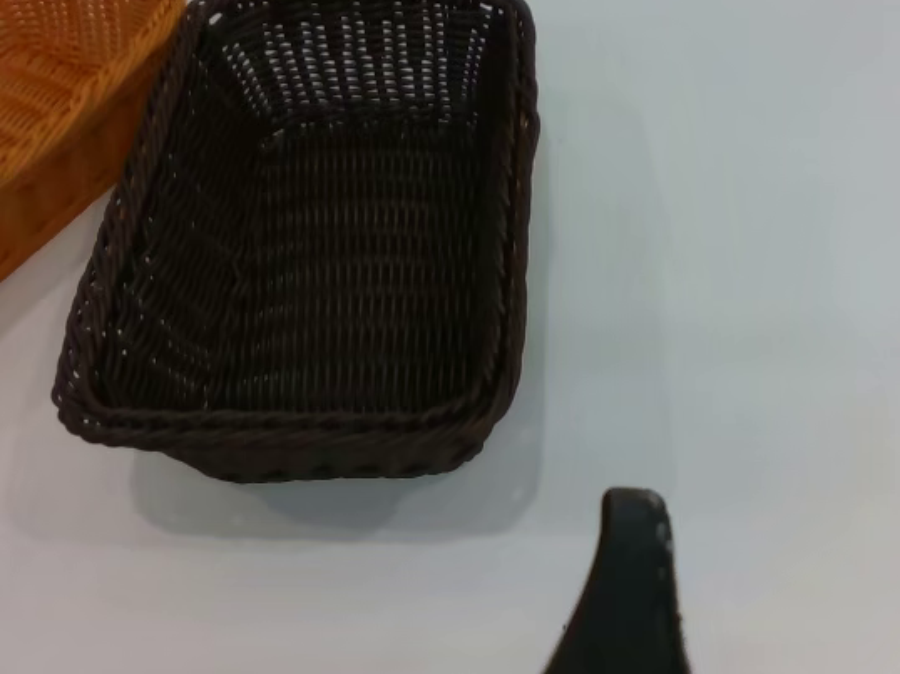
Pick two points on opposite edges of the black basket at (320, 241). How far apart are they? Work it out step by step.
Physical size ≈ 20.6 cm
Edges: (105, 213), (527, 243)
Size in the image = √((527 - 105)² + (243 - 213)²) = 423 px
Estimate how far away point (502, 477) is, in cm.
50.4
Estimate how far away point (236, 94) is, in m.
0.621
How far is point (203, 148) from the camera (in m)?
0.575
